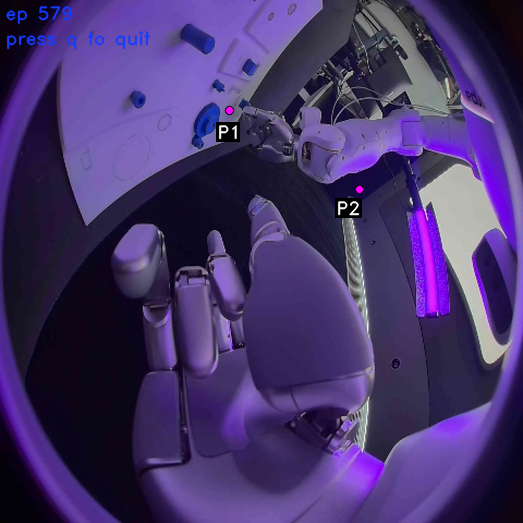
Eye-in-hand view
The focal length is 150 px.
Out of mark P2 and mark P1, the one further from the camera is mark P2.
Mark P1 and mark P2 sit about 297 cm from each other.
